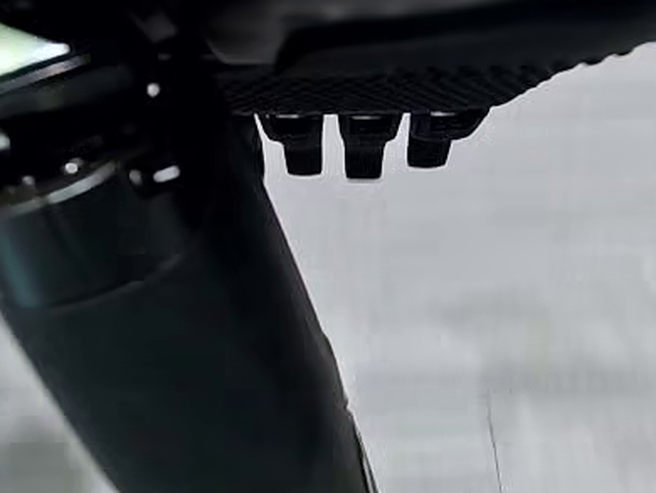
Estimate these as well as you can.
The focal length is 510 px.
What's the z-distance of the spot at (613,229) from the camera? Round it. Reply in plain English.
In this image, the depth of the spot at (613,229) is roughly 0.71 m.

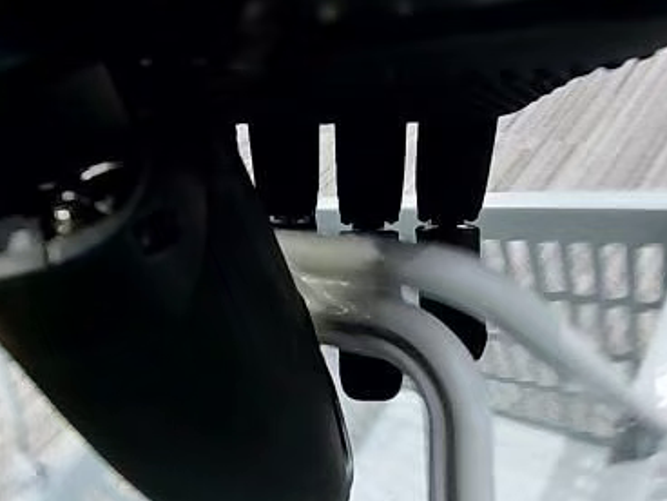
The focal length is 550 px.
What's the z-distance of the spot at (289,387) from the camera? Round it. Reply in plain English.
In this image, the depth of the spot at (289,387) is roughly 0.07 m.

